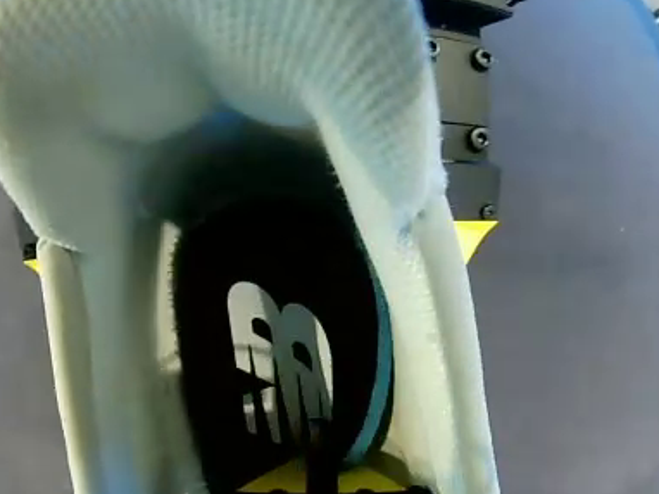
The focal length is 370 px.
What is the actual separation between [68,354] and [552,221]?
0.614ft

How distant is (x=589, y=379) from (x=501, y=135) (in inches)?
5.05

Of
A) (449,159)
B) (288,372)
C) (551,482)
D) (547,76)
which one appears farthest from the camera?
(547,76)

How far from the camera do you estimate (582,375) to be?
0.14 m

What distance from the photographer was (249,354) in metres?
0.10

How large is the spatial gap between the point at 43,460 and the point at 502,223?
0.23m

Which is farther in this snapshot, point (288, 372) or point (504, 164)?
point (504, 164)

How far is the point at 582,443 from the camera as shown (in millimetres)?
137

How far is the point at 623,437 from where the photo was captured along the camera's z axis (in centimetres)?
14.1

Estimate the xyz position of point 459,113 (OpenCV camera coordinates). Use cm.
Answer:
(2.9, -3.1, 7.5)

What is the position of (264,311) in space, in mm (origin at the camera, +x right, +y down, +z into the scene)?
(-18, 18, 102)

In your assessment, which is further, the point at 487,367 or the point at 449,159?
the point at 487,367

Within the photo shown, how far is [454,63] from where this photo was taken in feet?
0.24

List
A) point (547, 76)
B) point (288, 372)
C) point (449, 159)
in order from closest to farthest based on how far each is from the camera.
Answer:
point (449, 159) → point (288, 372) → point (547, 76)

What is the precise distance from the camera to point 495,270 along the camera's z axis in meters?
0.14

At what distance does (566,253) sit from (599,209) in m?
0.04

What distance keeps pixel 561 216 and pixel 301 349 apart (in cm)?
14.1

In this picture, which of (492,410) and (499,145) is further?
(499,145)

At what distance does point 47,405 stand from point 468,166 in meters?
0.18

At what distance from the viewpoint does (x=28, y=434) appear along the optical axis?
0.11 meters

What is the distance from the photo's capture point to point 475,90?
0.07 m

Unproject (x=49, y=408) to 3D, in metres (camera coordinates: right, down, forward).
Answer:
(-0.122, 0.063, 0.111)

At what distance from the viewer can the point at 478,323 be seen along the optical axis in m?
0.14
